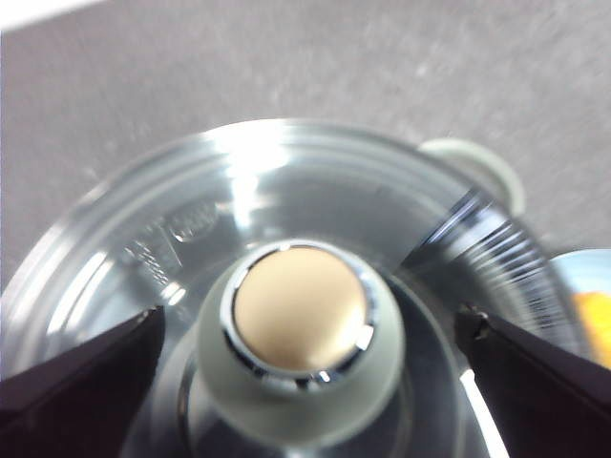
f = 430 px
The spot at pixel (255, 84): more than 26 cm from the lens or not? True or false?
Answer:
True.
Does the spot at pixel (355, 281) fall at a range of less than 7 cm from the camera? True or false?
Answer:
False.
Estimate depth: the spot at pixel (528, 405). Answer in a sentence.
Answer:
Looking through the camera, the spot at pixel (528, 405) is about 9.9 cm away.
